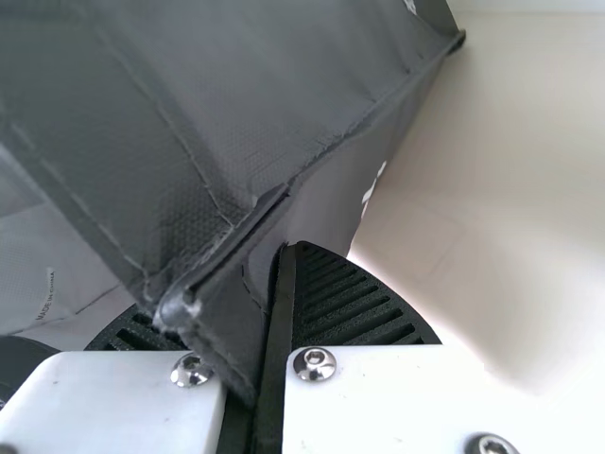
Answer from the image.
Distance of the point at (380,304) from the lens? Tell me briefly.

It's roughly 8.8 centimetres from the lens.

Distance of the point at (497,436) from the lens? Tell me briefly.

It's roughly 5.4 centimetres from the lens.

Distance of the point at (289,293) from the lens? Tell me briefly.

It's roughly 9.3 centimetres from the lens.

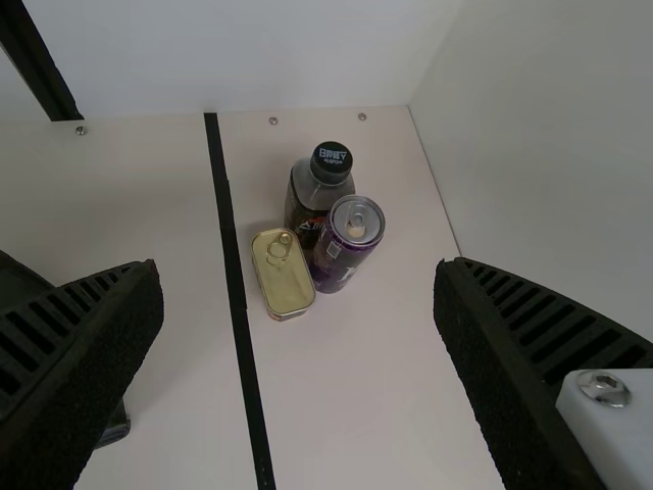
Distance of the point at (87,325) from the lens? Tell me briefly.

It's roughly 7.7 centimetres from the lens.

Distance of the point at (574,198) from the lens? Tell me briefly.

It's roughly 38.1 centimetres from the lens.

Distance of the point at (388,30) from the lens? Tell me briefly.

It's roughly 51.1 centimetres from the lens.

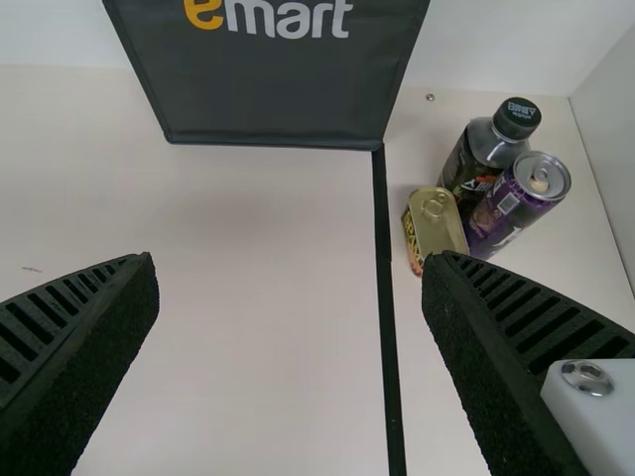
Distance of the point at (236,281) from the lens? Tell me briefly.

It's roughly 45.2 centimetres from the lens.

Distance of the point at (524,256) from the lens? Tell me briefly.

It's roughly 49.2 centimetres from the lens.

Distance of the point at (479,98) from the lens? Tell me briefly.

It's roughly 60.1 centimetres from the lens.

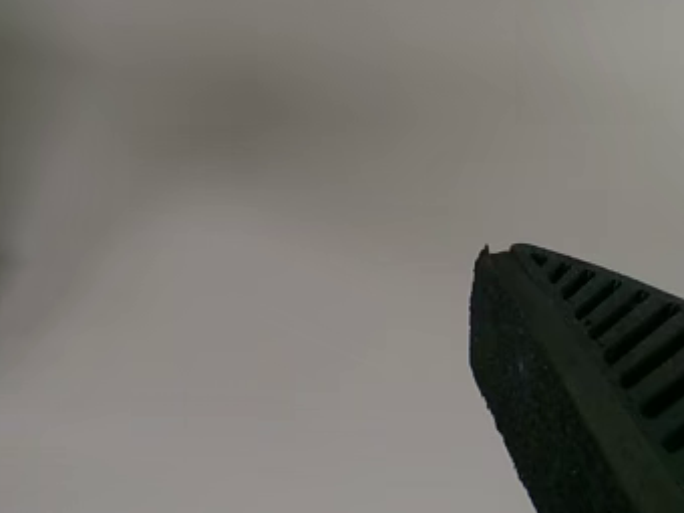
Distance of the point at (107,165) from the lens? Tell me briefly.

It's roughly 32.1 centimetres from the lens.

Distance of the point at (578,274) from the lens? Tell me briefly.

It's roughly 10.6 centimetres from the lens.

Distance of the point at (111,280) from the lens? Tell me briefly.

It's roughly 30.5 centimetres from the lens.

